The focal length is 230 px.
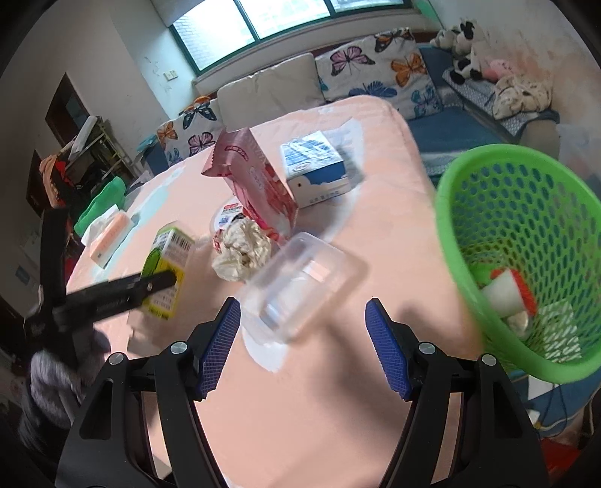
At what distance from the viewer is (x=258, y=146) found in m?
0.186

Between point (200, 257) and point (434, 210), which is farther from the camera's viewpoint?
point (200, 257)

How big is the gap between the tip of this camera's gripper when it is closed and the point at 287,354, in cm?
5.7

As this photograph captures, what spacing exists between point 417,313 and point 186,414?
14.7 centimetres

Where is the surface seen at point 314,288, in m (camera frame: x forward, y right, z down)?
(0.188, 0.011, 0.038)

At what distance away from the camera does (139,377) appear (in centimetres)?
5.7

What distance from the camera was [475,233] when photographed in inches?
10.85

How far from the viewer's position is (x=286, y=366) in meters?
0.153

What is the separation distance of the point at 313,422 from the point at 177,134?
1499 mm

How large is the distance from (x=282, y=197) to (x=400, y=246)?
117mm

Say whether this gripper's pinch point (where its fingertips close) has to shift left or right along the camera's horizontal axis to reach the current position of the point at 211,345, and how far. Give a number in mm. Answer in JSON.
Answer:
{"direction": "left", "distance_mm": 36}

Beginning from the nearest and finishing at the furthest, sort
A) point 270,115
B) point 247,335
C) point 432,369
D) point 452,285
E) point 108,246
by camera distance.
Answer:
point 432,369 < point 452,285 < point 247,335 < point 108,246 < point 270,115

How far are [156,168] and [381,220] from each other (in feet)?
6.021

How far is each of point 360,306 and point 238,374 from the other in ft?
0.365

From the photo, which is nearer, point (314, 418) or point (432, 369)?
point (432, 369)

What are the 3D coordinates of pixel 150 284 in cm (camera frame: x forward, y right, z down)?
(18.1, -14.2, 4.0)

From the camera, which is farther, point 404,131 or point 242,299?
point 404,131

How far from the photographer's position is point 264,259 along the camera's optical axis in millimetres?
201

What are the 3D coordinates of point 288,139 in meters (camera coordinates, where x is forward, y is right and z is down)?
(0.407, -0.025, -0.194)

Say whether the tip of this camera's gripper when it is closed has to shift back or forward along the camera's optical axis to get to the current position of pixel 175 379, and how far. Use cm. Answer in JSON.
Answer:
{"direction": "back", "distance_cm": 7.3}

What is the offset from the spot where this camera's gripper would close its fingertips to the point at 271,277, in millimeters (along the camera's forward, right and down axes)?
(80, -29, -4)

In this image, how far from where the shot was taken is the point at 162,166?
1.445m

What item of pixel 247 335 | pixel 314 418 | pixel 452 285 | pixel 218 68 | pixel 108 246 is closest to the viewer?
pixel 314 418

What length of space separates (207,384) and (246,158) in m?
0.153

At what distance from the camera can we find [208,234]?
30.1cm

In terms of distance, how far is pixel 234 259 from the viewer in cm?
19.0

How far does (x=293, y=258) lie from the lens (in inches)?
8.52
